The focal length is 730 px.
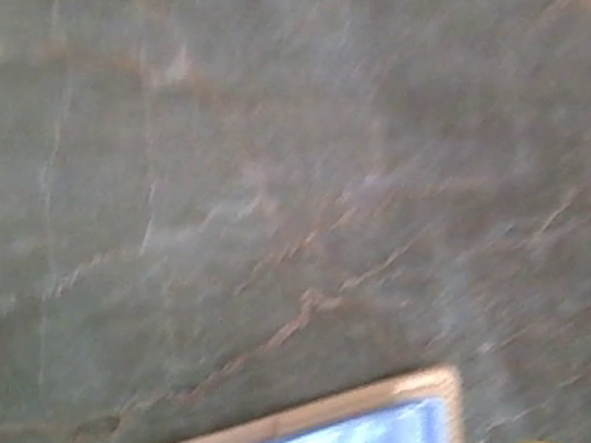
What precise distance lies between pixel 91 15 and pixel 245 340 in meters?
0.08

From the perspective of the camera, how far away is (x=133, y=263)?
16.7 cm

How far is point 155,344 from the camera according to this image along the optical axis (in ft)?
0.56

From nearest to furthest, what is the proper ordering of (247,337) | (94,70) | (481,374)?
(94,70), (247,337), (481,374)

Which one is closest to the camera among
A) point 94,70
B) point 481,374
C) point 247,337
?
point 94,70

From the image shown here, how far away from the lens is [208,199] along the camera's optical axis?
17.6 centimetres

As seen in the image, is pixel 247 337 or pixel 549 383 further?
pixel 549 383

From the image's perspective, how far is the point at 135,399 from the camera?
0.17 meters

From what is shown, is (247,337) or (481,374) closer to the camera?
(247,337)

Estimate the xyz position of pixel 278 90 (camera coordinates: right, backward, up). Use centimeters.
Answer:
(-0.4, -18.3, 3.3)

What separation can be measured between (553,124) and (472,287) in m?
0.06

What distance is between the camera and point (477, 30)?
0.22 metres

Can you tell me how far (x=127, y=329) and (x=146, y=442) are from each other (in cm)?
2.7

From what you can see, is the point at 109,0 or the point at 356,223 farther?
the point at 356,223

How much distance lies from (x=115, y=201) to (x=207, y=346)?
0.04 meters

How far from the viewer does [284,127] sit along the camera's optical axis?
7.27 inches

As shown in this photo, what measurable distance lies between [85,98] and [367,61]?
0.08 metres

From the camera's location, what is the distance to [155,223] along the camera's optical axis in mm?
169

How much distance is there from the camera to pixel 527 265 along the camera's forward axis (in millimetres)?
231

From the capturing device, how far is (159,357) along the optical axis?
17.1 cm

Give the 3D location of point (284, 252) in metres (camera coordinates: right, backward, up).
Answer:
(-0.002, -0.186, -0.008)

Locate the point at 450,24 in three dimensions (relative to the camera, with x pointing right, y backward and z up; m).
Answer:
(0.046, -0.210, 0.058)

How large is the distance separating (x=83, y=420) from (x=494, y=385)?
126 mm
